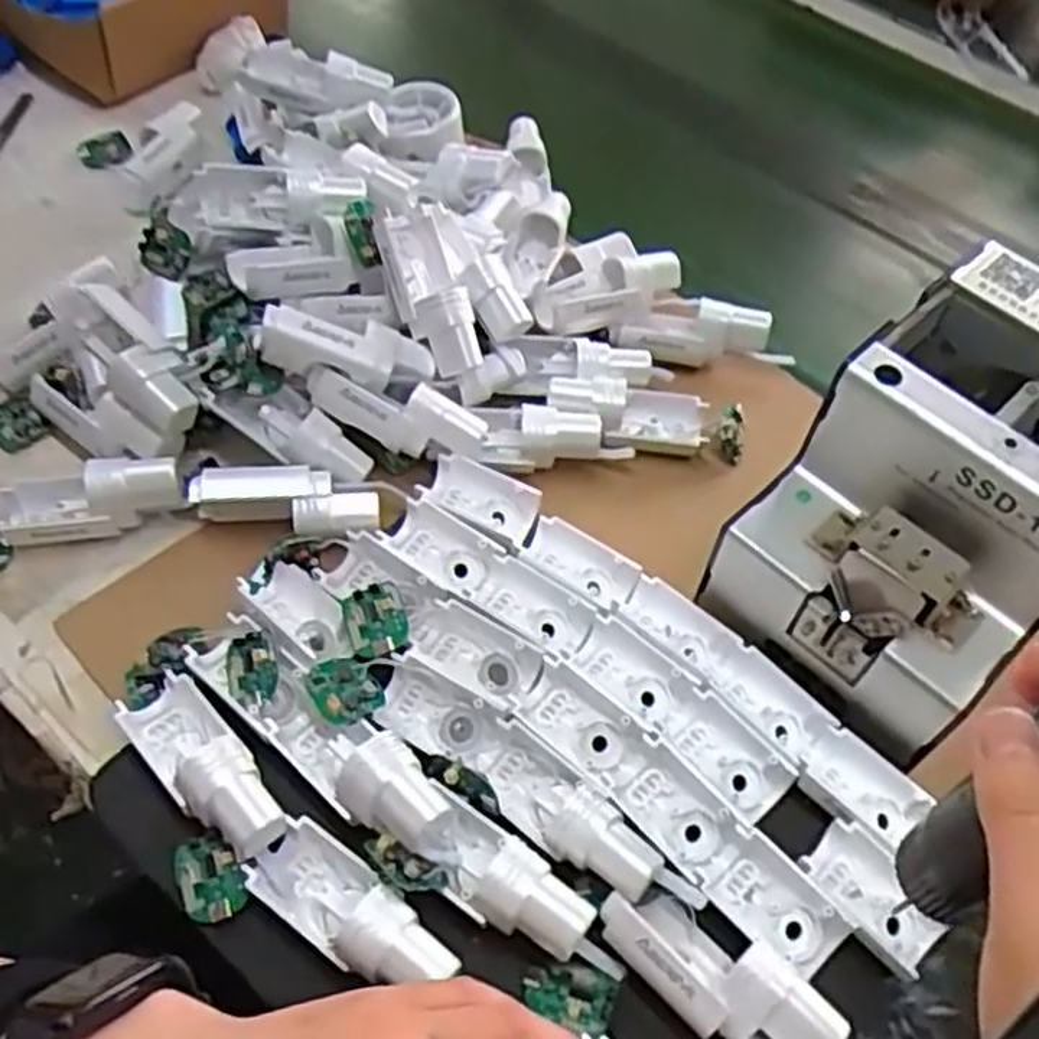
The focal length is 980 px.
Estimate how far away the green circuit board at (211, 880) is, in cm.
39.8
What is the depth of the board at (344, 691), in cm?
43.2
